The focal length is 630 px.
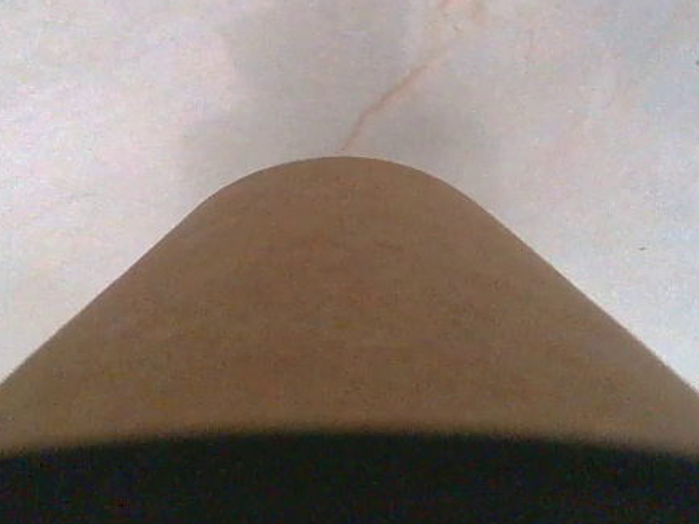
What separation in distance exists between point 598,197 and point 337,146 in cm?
6.6

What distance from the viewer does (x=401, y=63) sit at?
0.15 meters

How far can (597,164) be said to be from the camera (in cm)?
15.5

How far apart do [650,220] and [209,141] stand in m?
0.11

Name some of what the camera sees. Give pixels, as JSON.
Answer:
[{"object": "takeout coffee", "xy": [335, 303]}]

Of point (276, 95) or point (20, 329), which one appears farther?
point (20, 329)

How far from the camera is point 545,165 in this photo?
0.509ft

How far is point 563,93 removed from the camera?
5.87 inches

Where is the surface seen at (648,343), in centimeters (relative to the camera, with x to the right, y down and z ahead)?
(8.1, 2.2, 17.3)

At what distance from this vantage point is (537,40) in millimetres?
145

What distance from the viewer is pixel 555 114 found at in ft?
0.49

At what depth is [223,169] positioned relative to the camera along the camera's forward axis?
15.4 cm

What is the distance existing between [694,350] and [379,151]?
4.06 inches

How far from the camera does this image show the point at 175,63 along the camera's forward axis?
0.14 meters

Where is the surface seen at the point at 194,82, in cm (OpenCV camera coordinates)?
(-3.6, -4.2, 14.6)

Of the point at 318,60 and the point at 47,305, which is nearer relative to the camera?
the point at 318,60

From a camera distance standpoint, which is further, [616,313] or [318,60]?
[616,313]
